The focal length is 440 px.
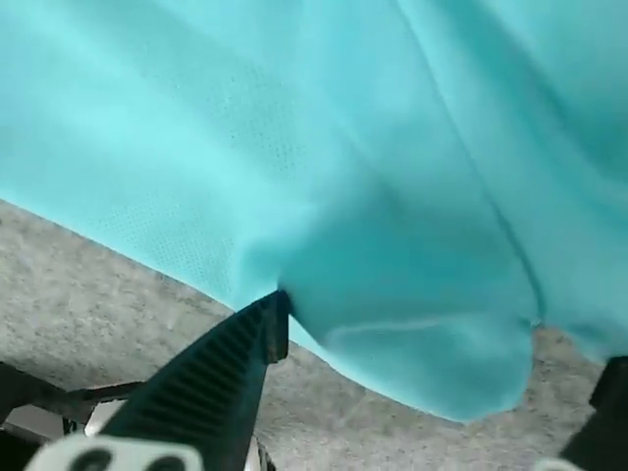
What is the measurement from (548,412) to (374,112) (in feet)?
0.550

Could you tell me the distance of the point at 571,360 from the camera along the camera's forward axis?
17.2 cm

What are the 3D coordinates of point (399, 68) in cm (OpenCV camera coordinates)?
(1.7, -3.8, 10.0)

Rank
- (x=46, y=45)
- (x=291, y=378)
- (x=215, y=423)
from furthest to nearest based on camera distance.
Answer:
(x=291, y=378), (x=46, y=45), (x=215, y=423)

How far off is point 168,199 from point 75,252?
0.214 feet

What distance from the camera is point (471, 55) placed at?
0.095 metres

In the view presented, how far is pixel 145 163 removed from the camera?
130 millimetres

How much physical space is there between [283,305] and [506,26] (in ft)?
0.286

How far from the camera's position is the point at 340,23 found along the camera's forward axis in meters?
0.097

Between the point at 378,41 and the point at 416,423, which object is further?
the point at 416,423

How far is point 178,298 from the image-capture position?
0.603 feet

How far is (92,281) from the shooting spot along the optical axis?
184 mm

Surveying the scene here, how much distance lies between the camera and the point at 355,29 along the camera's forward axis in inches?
3.81

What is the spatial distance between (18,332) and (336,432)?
0.173m

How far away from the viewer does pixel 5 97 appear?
12.2 centimetres

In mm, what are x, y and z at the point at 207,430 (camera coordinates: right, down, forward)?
(-22, 36, 83)

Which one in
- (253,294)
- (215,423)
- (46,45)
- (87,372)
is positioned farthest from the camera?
(87,372)

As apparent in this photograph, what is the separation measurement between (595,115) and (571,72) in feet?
0.040

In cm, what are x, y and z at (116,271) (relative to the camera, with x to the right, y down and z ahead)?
(-8.3, 1.4, 17.7)

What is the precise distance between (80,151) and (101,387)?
0.173 m

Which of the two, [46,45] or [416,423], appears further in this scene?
[416,423]

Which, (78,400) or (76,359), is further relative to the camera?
(78,400)

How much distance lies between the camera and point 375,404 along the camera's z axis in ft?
0.710
